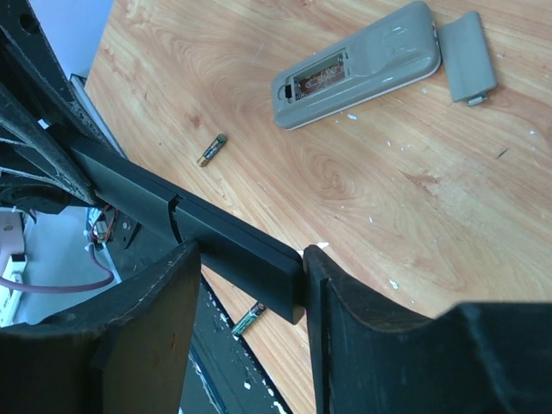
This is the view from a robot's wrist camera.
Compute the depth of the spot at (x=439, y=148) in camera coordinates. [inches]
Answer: 9.3 inches
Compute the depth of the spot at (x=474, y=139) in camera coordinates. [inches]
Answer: 8.8 inches
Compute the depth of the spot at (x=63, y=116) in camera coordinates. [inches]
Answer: 6.8 inches
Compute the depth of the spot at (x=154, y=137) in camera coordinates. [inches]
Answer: 18.5 inches
